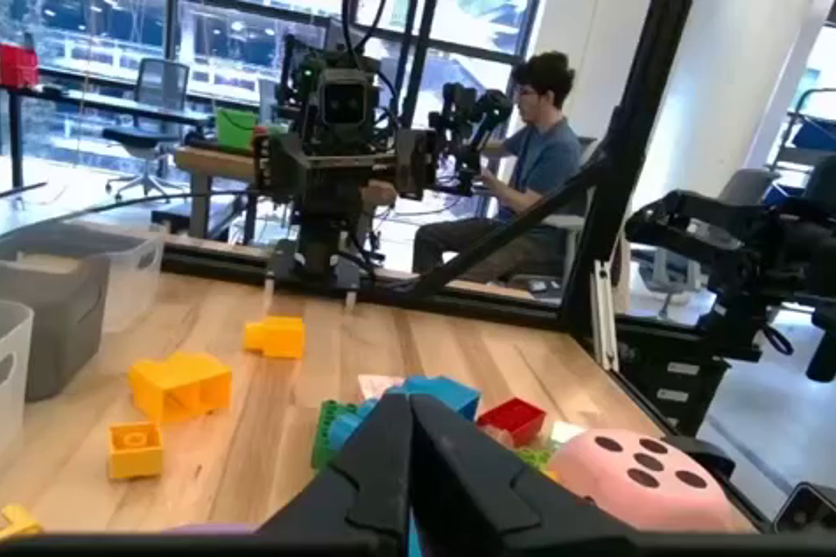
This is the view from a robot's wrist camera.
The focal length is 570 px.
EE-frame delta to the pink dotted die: 135 millimetres to the right, 133 millimetres down, 181 millimetres forward
